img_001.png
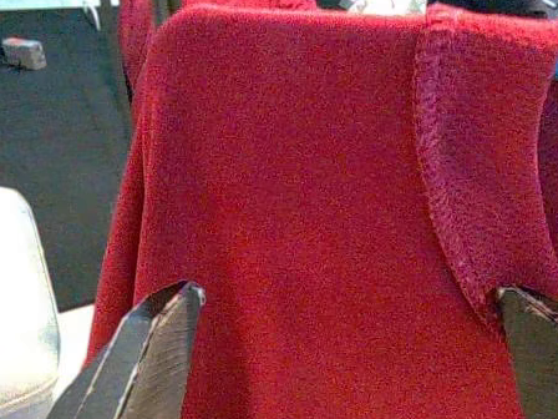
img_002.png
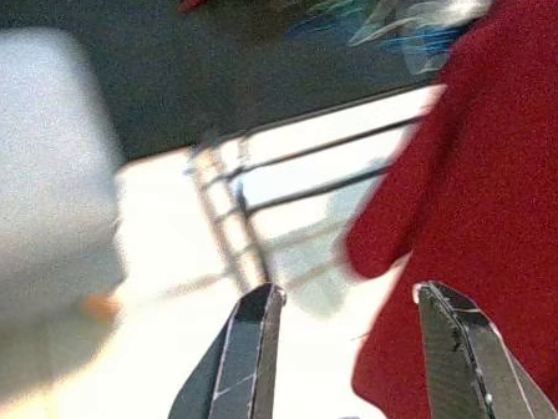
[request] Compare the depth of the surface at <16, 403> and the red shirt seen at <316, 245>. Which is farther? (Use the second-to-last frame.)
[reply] the surface at <16, 403>
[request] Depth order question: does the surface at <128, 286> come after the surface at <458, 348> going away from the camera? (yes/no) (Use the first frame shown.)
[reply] yes
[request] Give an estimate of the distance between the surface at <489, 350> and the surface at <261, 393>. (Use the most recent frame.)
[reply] 1.5 in
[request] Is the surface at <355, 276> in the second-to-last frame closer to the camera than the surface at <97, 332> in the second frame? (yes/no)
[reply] yes
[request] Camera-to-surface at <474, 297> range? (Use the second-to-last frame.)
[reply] 4.1 in
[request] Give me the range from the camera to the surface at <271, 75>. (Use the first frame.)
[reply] 4.0 in
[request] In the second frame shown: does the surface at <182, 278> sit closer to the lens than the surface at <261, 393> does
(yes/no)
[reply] no
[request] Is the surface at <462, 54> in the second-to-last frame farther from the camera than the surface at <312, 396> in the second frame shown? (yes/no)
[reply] no
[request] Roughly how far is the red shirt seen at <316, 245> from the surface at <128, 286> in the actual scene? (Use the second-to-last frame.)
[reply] 2.1 in
